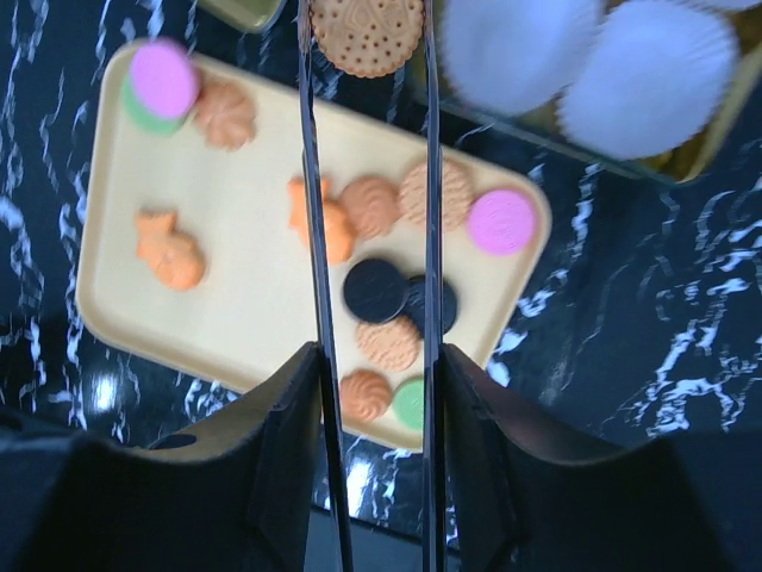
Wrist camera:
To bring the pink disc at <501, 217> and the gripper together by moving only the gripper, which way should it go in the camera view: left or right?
Right
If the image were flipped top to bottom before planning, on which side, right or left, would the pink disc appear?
Right
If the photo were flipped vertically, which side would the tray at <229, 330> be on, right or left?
Left
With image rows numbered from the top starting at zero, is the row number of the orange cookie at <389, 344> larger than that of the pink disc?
Yes
